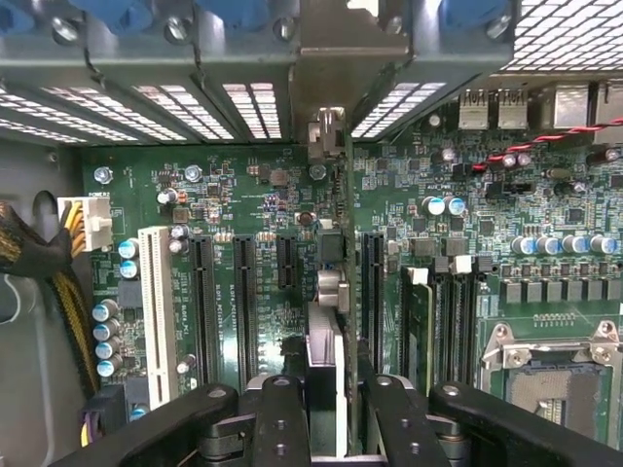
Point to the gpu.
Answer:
(331,292)

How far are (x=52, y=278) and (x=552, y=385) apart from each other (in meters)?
0.246

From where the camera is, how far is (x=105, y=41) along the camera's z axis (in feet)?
0.233

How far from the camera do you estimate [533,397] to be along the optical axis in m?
0.198

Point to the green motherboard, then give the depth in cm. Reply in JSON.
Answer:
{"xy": [253, 203], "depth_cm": 18.4}

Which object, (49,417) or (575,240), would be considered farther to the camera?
(575,240)

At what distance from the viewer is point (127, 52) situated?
72mm

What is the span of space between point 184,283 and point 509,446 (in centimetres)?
14.7

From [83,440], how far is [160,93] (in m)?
0.152

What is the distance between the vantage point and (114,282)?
184 mm

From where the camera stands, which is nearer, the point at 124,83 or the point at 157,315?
the point at 124,83

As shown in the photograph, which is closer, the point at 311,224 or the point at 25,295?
the point at 25,295

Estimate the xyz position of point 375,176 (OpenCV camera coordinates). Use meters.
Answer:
(0.031, -0.030, 0.185)

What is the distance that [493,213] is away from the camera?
18.9 centimetres

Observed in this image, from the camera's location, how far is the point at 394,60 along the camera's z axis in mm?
77

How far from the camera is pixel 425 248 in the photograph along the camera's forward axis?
7.31 inches

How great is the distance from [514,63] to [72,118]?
0.150 m

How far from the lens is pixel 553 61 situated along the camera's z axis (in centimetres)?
13.3

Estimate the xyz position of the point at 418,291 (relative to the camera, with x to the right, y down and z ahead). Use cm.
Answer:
(4.9, 2.4, 17.4)
